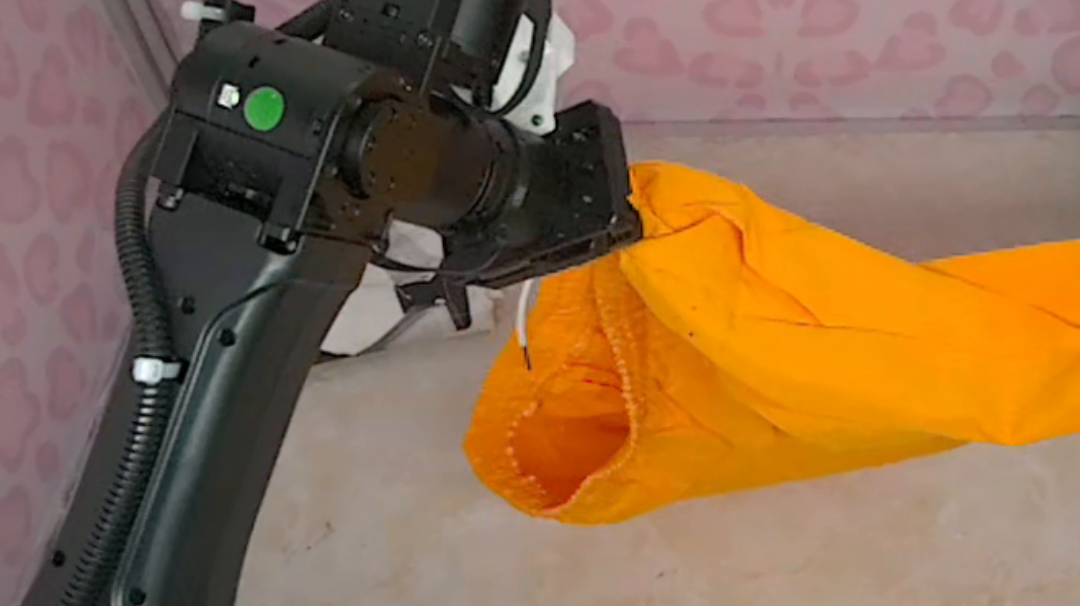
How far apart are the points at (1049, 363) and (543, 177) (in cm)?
31.3
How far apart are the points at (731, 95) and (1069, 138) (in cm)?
34.4
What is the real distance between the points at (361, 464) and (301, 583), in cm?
10.4
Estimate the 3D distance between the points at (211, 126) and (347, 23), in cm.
8.1
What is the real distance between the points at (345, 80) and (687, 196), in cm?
28.5
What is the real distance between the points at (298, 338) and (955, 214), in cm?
81.4
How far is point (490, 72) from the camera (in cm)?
50.5
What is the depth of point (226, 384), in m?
0.418
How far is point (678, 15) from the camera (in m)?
1.164
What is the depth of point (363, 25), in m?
0.481
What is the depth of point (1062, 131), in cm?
125.3
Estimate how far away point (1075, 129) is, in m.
1.266
